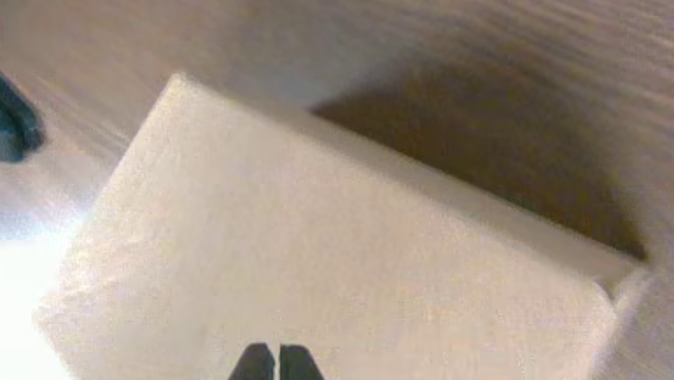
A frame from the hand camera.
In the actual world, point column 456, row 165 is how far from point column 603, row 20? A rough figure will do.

~9 centimeters

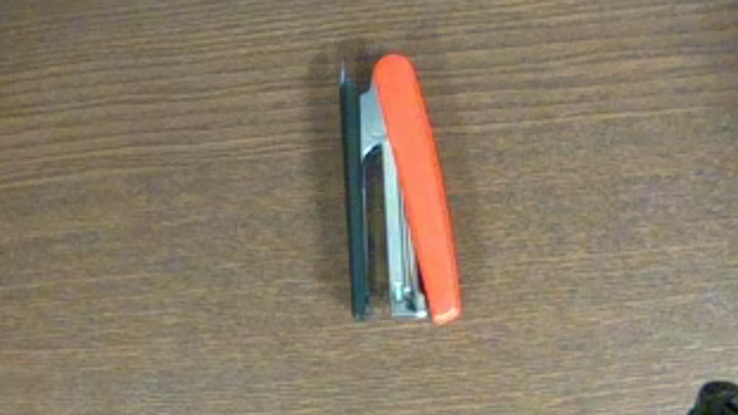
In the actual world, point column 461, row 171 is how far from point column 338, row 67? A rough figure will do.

~7 centimeters

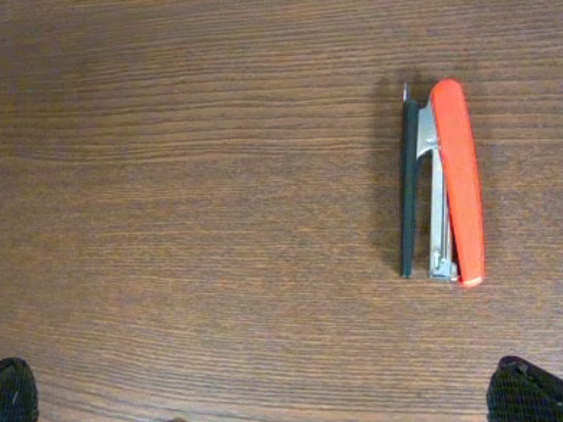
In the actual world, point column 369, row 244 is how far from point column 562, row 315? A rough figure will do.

~10 centimeters

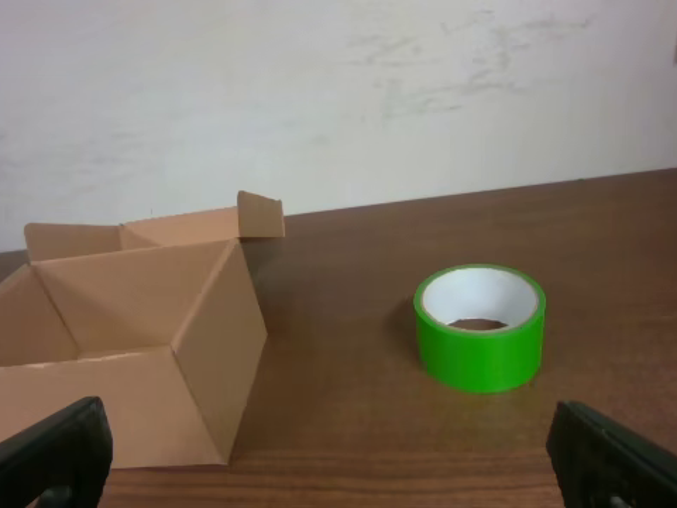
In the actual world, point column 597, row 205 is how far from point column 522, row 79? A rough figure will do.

~17 centimeters

